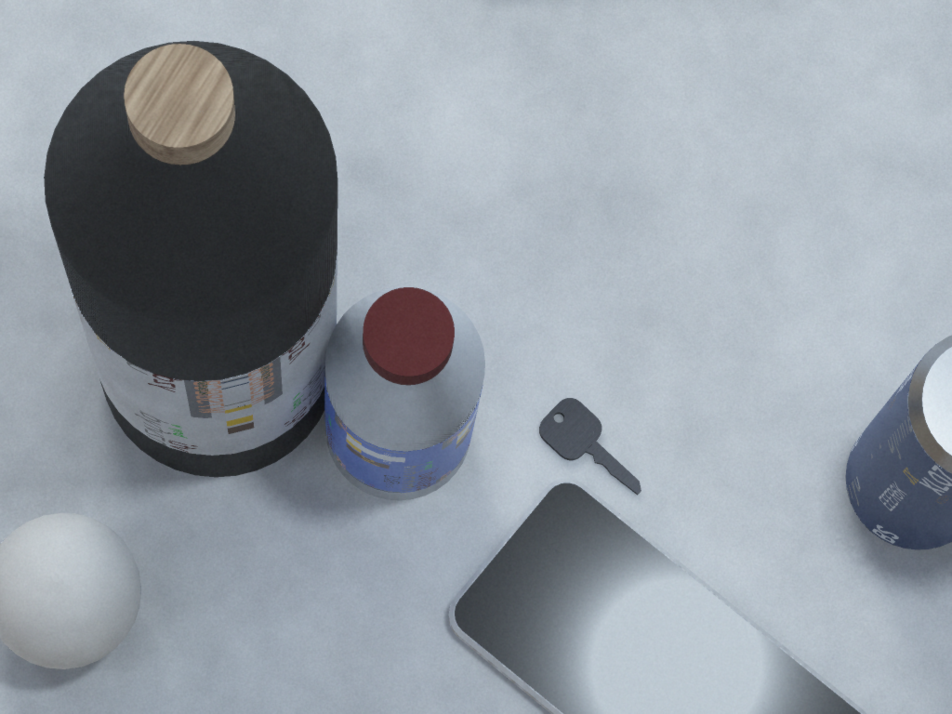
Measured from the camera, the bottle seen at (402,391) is 1.01 m away.
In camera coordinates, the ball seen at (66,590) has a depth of 1.06 m.
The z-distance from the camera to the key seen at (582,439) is 1.13 m.
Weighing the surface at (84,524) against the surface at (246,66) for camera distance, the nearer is the surface at (246,66).
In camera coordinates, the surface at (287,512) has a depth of 1.12 m.
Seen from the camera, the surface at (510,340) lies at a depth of 1.14 m.
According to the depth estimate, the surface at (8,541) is 1.07 m from the camera.
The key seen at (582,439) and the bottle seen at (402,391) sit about 0.14 m from each other.
